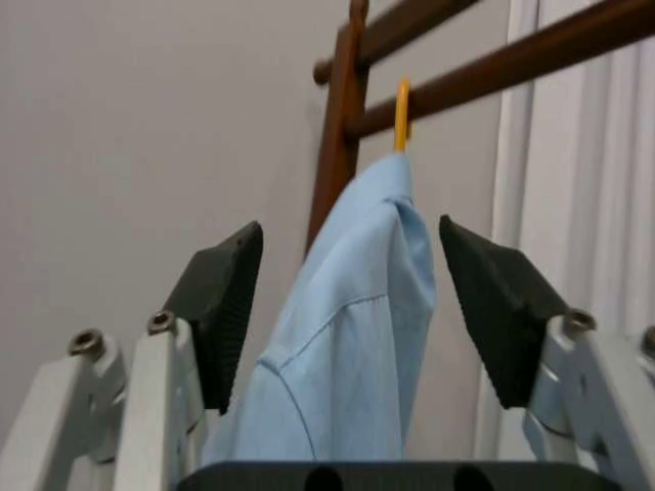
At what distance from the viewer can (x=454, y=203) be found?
0.60 metres

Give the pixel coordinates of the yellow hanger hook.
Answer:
(403,113)

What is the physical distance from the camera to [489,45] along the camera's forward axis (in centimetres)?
66.3

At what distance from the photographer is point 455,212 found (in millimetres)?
606
